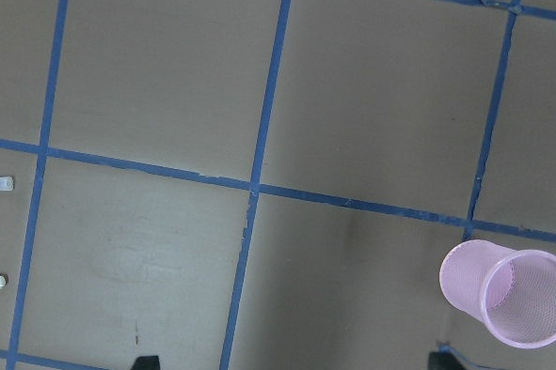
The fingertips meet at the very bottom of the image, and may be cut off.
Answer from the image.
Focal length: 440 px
[INFO] the cup located at column 504, row 294 left-right relation to gripper: Right.
[INFO] the cup located at column 504, row 294 along-axis offset from the gripper tips: 0.313 metres.
